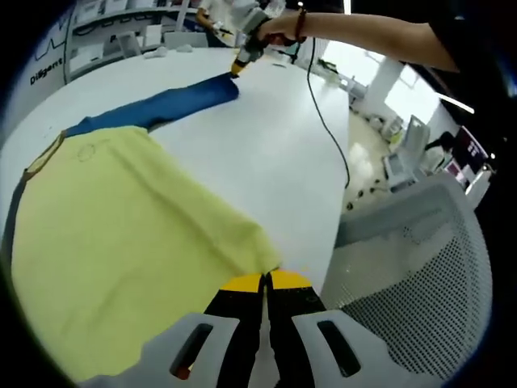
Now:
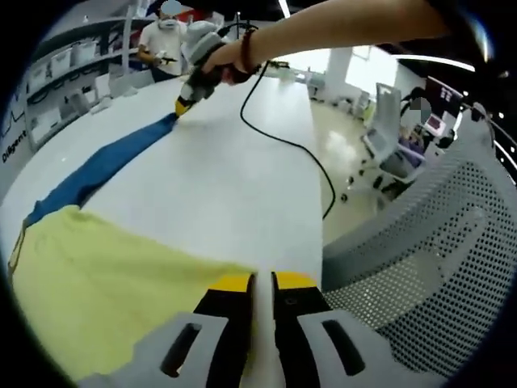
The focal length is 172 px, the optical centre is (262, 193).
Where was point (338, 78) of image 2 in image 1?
[379, 96]
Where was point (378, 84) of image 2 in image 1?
[413, 116]
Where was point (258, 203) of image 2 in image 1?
[301, 167]
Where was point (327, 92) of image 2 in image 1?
[364, 105]
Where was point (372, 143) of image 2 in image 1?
[390, 166]
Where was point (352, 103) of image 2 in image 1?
[384, 123]
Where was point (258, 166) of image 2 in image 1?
[304, 145]
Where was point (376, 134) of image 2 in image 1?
[397, 159]
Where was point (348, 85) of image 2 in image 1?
[386, 106]
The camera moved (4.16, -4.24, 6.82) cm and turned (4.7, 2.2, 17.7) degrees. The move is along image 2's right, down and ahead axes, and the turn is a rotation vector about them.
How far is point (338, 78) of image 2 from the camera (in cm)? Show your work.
In image 1: (379, 96)
Lens distortion: too large to triangulate
Estimated depth ≈ 392.1 cm
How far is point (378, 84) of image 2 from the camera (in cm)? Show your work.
In image 1: (413, 116)
Lens distortion: too large to triangulate
Estimated depth ≈ 86.6 cm
